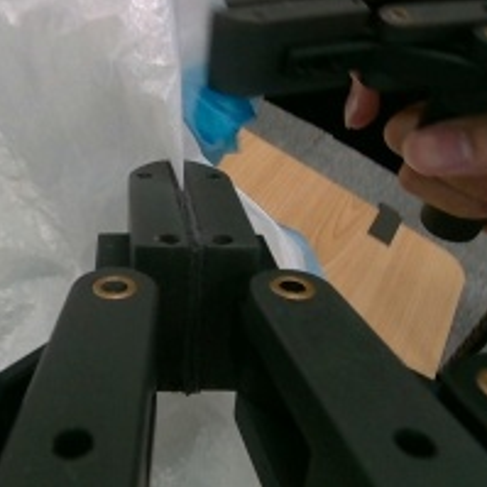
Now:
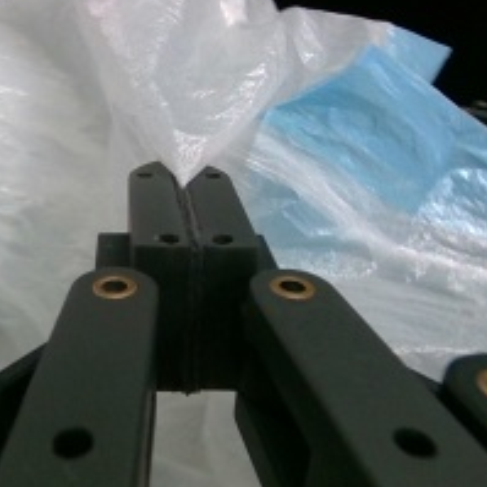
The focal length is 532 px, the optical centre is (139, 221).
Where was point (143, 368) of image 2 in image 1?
on the gripper
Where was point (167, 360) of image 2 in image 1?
on the gripper
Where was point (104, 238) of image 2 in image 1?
on the gripper
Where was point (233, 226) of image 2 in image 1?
on the gripper
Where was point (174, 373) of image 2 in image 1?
on the gripper
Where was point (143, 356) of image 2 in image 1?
on the gripper
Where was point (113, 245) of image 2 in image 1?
on the gripper
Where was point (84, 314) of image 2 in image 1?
on the gripper
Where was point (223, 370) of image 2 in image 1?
on the gripper
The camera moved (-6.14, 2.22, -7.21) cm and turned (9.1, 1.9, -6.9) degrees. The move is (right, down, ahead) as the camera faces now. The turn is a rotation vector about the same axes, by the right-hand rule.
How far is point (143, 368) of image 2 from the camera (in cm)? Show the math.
In image 1: it moves with the camera, so can't triangulate
Depth by eye ~ 6.2 cm
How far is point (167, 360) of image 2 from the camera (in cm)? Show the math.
In image 1: it moves with the camera, so can't triangulate
Depth by eye ~ 9.0 cm
